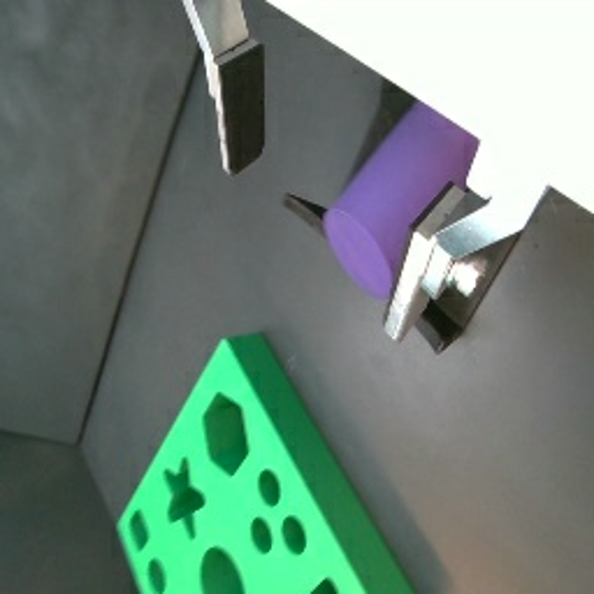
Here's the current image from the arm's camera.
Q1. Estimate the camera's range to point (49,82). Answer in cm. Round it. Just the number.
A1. 36

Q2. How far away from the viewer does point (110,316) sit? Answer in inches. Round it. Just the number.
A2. 18

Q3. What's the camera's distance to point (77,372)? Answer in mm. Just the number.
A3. 486

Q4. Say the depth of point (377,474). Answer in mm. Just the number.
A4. 287

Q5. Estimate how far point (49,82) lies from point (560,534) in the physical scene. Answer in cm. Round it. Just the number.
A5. 51

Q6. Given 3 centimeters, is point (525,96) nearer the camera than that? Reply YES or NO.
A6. NO

